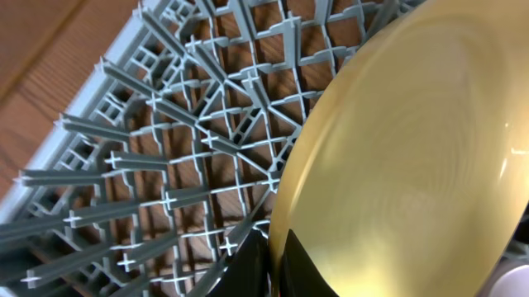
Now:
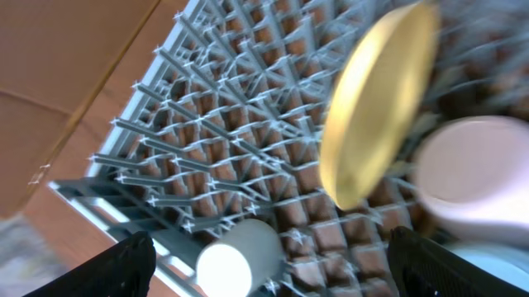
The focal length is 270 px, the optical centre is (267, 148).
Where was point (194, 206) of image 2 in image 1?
[151, 289]
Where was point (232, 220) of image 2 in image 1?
out of view
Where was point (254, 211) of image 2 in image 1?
out of view
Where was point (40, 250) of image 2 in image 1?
out of view
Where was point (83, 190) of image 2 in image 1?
out of view
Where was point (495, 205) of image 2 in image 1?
out of view
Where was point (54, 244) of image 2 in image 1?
out of view
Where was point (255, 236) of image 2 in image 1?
out of view
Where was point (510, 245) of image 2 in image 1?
out of view
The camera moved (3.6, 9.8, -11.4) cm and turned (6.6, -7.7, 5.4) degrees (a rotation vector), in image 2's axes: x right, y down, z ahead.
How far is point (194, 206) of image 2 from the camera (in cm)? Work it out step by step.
Match in image 1: (151, 289)
Lens distortion: small
Corrected for the turn = (151, 289) rotated by (-6.6, 7.7, -5.4) degrees = (201, 333)
Parallax in y = 333 - 206 = 127 px
Pixels from centre = 333 - 148 = 185 px
Depth = (focal length · move down - pixels from centre · move ahead) / parallax = (270 · 9.8 - 185 · (-11.4)) / 127 = (2646 - (-2109)) / 127 = 4755 / 127 = 37.4 cm
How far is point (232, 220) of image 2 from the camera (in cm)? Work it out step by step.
Match in image 1: out of view, so can't triangulate
Depth ≈ 35.6 cm
